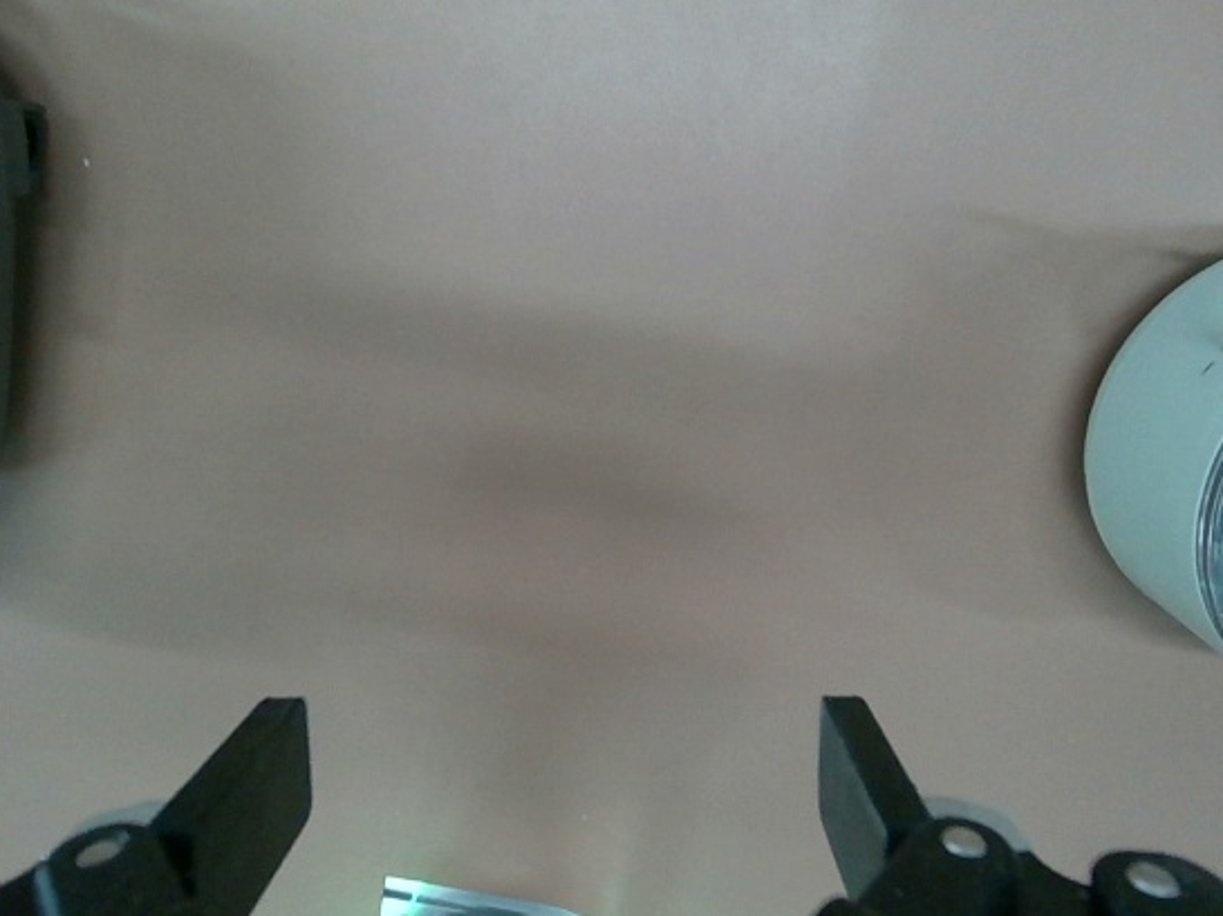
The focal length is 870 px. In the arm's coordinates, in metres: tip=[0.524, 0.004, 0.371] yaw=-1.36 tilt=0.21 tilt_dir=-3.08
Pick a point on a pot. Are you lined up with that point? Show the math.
Pot: at (1219, 480)
Where the gripper would land: (621, 311)
Gap right in the picture ≈ 0.289 m
Gap up in the picture ≈ -0.059 m
Picture right, in the arm's axes = (cos(yaw), sin(yaw)) = (cos(-1.36), sin(-1.36)) = (0.209, -0.978)
Picture up, in the arm's axes = (-sin(yaw), cos(yaw)) = (0.978, 0.209)
Move = gap right * picture right + gap up * picture up = 0.289 * (0.209, -0.978) + (-0.059) * (0.978, 0.209) = (0.003, -0.295) m
Goal = tip + move = (0.524, 0.004) + (0.003, -0.295) = (0.527, -0.291) m
Length of the move = sqrt(0.003^2 + (-0.295)^2) = 0.295 m
Lined up (within 0.02 m)? 0.295 >= 0.02, so no
